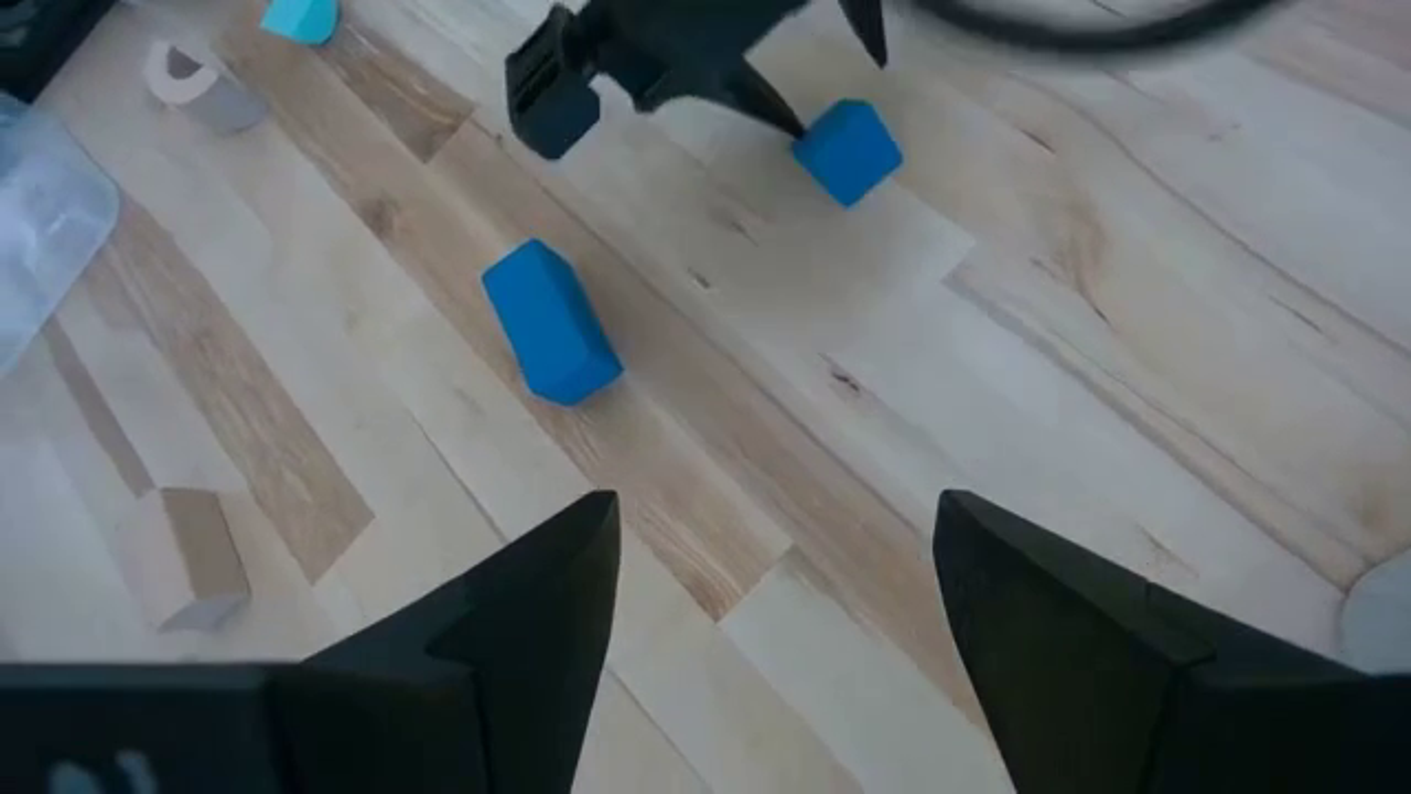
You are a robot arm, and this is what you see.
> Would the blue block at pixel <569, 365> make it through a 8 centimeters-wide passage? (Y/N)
Y
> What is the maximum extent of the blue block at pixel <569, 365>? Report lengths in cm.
6.7
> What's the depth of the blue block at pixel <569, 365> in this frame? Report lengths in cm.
28.1
